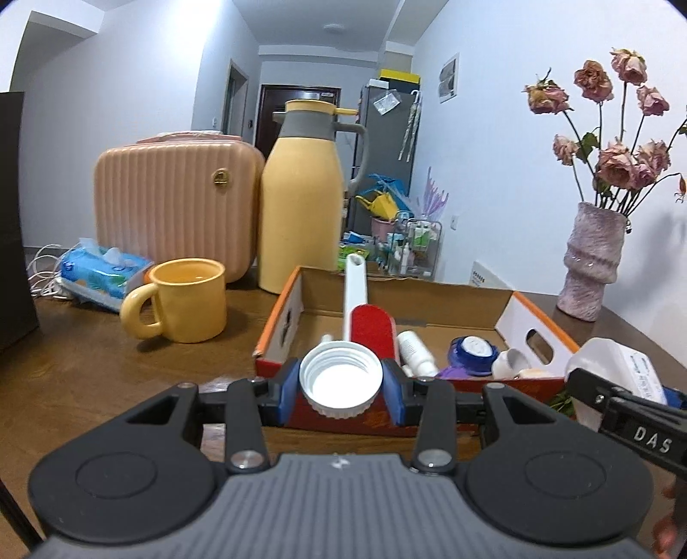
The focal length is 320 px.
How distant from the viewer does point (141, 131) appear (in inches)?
86.09

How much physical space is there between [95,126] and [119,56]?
720mm

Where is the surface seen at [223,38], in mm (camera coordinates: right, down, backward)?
(-1185, -2476, -2328)

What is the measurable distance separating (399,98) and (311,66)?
2124 millimetres

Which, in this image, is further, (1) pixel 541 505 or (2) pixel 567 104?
(2) pixel 567 104

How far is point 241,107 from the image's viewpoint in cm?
353.3

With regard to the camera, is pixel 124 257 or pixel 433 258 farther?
pixel 433 258

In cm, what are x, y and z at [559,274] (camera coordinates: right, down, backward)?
(74.5, -4.4, -91.9)

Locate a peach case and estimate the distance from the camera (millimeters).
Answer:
[176,207], 449 millimeters

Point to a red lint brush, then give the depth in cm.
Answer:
(372, 329), 33.2 cm

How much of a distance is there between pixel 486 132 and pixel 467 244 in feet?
2.085

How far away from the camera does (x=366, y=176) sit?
110.74 inches

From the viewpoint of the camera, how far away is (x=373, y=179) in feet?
9.100

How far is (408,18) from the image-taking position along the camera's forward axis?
2.265m

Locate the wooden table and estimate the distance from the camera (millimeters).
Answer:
[86,366], 268 millimeters

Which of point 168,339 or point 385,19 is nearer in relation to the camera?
point 168,339

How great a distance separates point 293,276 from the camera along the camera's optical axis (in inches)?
15.49

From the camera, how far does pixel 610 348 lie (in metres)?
0.148

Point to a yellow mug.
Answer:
(189, 305)

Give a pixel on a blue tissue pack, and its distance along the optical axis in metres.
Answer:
(103,271), 0.360 metres

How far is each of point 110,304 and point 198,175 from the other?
23.3cm

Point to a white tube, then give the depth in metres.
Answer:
(414,351), 0.344 metres

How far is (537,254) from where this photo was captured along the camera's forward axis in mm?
1058
